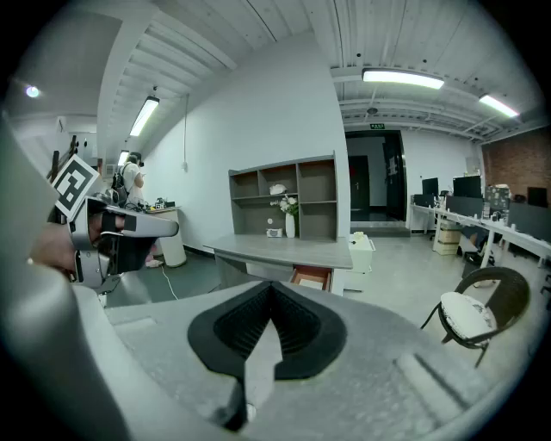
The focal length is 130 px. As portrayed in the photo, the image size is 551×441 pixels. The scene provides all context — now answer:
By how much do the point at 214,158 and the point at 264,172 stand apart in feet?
2.240

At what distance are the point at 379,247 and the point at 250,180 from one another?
2584 millimetres

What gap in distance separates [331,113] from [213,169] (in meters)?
1.247

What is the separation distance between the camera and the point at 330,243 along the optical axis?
0.810 metres

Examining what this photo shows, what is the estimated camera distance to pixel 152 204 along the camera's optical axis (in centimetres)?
223.3

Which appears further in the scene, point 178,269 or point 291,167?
point 178,269

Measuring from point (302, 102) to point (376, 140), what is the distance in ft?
13.272

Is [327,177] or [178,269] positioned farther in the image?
[178,269]

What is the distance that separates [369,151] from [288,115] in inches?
156.46

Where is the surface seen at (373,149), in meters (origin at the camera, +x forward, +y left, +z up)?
(3.213, -3.123, 2.174)

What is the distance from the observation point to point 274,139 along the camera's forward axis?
0.978 meters

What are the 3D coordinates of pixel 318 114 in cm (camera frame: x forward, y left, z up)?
(80.5, -33.7, 78.6)

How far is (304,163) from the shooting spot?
2.771ft

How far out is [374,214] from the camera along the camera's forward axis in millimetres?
3540

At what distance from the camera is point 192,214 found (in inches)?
64.19

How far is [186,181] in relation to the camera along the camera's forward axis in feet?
5.185

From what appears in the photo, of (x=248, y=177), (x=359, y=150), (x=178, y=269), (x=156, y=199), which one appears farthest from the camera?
(x=359, y=150)

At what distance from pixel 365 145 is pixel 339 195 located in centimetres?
402.7

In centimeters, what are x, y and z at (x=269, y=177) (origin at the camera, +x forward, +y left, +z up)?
(106.8, 3.2, 34.4)

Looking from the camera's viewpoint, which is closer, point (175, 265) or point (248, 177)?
point (248, 177)

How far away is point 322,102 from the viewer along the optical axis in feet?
2.525

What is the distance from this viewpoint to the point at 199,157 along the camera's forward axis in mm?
1394

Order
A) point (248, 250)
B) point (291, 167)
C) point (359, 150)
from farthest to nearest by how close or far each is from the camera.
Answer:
1. point (359, 150)
2. point (291, 167)
3. point (248, 250)
